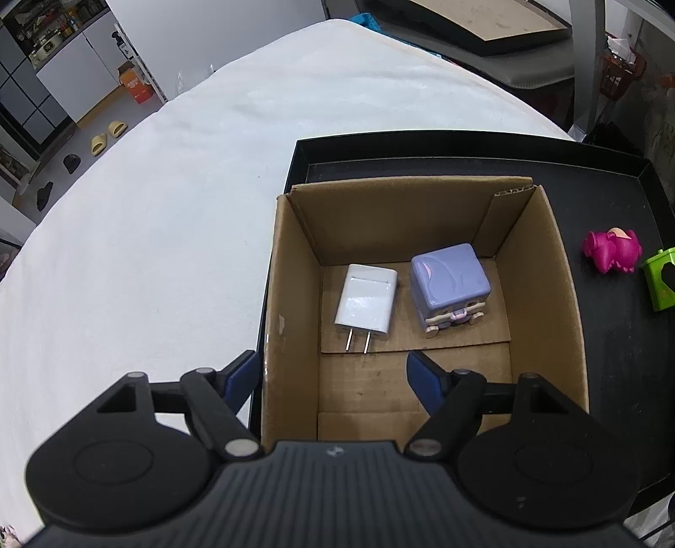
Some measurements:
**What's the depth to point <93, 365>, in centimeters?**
Depth: 26.7 cm.

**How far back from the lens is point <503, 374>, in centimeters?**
Point <503, 374> sits about 19.0 cm away.

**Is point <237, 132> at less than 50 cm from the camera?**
yep

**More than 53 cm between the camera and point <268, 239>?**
nope

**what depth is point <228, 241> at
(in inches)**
Approximately 11.4 in.

